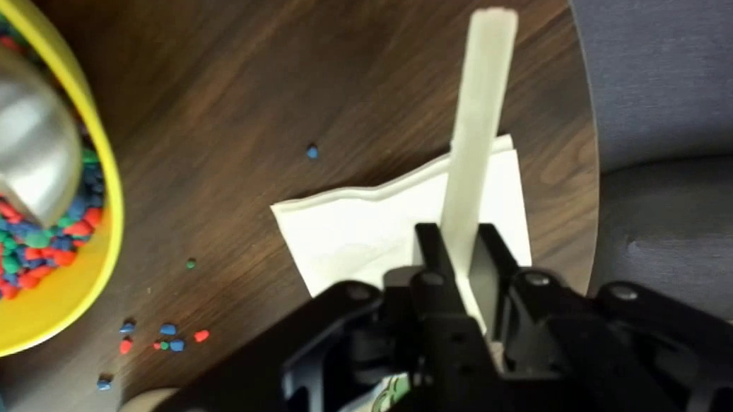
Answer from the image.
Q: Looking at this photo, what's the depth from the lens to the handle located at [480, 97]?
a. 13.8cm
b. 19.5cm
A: a. 13.8cm
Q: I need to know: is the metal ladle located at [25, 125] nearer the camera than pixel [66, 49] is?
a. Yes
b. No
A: a. Yes
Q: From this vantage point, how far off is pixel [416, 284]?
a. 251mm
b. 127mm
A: b. 127mm
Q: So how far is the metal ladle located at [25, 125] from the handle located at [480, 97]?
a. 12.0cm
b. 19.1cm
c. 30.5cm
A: a. 12.0cm
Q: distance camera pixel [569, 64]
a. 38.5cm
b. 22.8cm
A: b. 22.8cm
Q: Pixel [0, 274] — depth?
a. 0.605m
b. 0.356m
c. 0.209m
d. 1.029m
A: c. 0.209m
